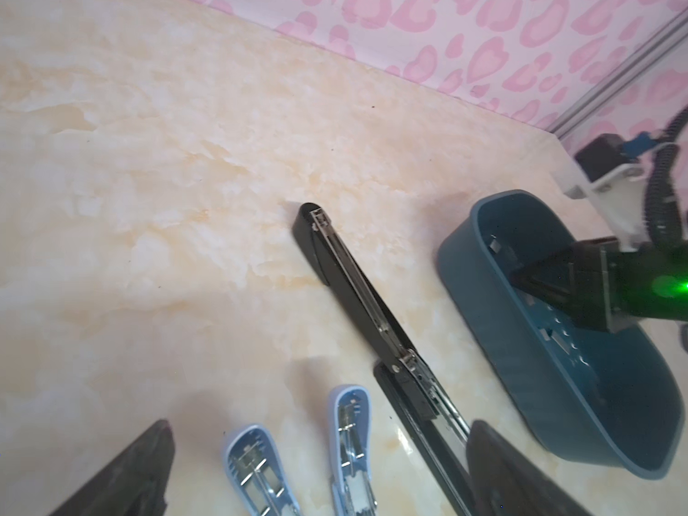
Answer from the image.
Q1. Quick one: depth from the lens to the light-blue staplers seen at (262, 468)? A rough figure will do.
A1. About 17 centimetres.

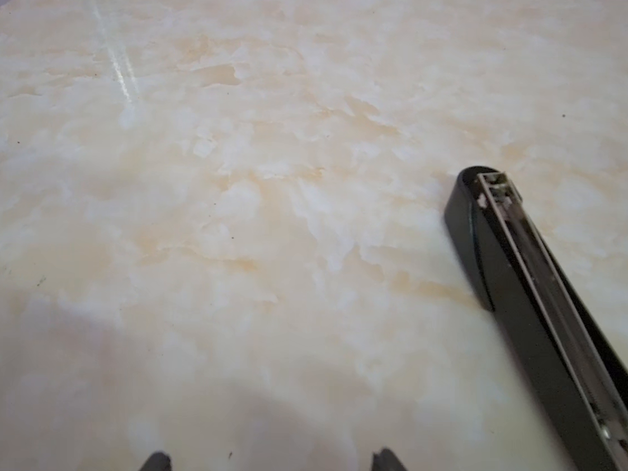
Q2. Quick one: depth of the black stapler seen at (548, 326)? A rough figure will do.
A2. About 15 centimetres.

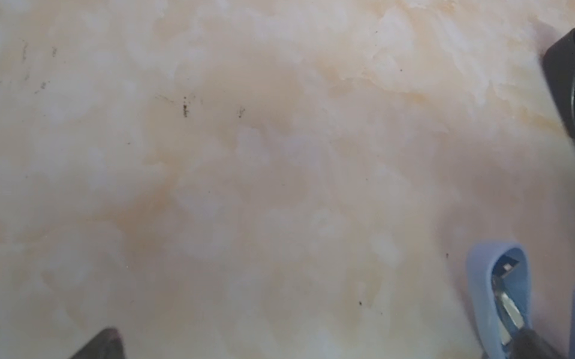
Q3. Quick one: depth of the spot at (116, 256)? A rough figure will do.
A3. About 17 centimetres.

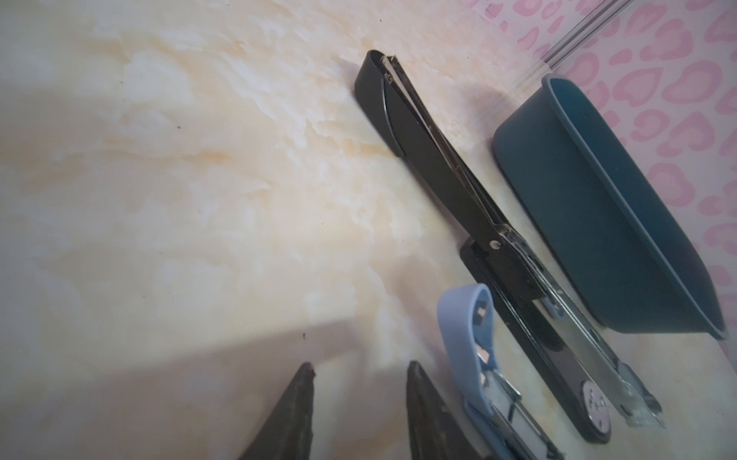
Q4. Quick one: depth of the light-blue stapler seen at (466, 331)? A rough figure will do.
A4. About 10 centimetres.

